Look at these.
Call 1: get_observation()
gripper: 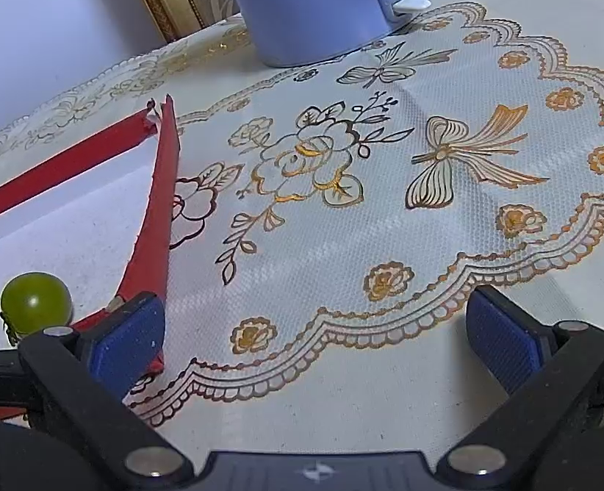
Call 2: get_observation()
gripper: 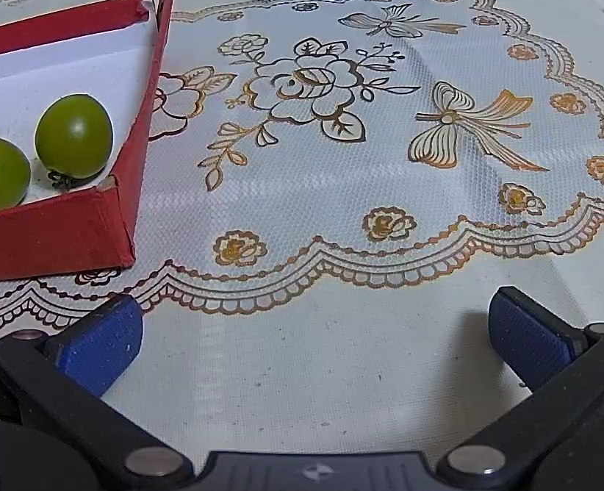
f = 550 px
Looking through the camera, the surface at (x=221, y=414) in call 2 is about 14.2 centimeters away.
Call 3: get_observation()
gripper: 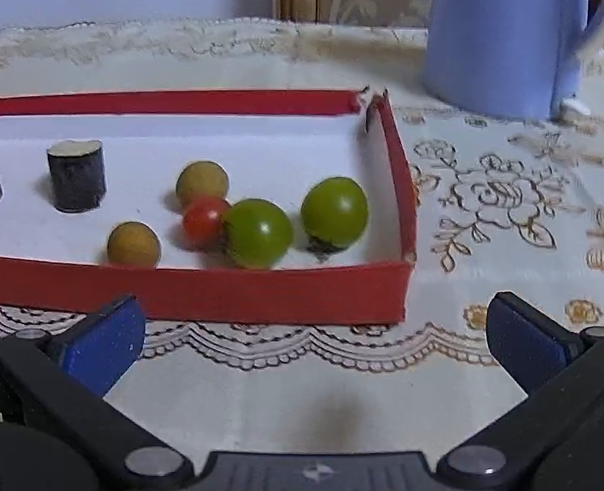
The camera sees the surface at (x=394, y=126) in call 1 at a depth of 26.3 centimeters.
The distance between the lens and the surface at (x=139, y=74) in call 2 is 28.1 centimeters.
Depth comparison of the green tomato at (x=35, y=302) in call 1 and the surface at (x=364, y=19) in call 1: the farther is the surface at (x=364, y=19) in call 1.
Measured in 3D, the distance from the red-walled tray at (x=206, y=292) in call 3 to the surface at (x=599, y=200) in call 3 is 25.2 centimeters.
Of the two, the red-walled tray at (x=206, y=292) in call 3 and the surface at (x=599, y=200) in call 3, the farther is the surface at (x=599, y=200) in call 3.
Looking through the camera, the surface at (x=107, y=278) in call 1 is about 26.3 centimeters away.
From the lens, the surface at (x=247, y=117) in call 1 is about 34.9 centimeters away.
